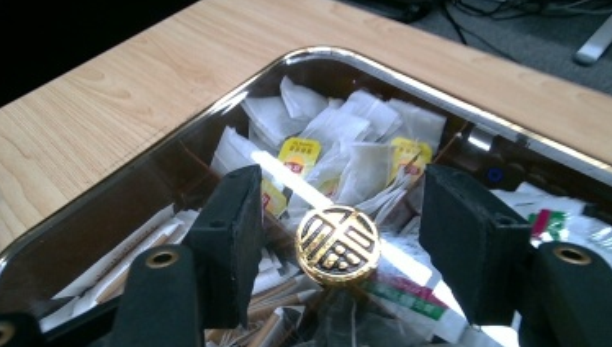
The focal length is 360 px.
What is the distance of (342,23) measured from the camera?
0.38 metres

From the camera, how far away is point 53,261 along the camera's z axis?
0.18m

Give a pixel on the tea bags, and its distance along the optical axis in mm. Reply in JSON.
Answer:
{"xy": [326, 144], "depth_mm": 207}

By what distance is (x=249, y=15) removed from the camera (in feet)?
1.33

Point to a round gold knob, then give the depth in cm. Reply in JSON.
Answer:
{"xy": [337, 244], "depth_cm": 13.9}

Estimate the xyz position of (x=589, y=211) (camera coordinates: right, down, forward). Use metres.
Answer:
(0.141, 0.019, 0.174)

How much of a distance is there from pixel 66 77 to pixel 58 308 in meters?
0.27

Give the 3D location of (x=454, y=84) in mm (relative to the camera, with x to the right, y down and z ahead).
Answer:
(131, -79, 310)

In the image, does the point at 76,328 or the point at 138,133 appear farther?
the point at 138,133

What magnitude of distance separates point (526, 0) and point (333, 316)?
1901 mm

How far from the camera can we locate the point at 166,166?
21.1cm

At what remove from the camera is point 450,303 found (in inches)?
6.05

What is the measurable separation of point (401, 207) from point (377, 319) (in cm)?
6.4

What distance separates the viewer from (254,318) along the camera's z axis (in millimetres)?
151

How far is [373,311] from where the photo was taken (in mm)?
148

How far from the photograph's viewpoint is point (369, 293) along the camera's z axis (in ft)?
0.51

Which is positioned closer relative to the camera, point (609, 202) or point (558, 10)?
point (609, 202)

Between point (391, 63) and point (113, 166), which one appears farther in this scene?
point (391, 63)

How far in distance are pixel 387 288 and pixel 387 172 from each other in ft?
0.21
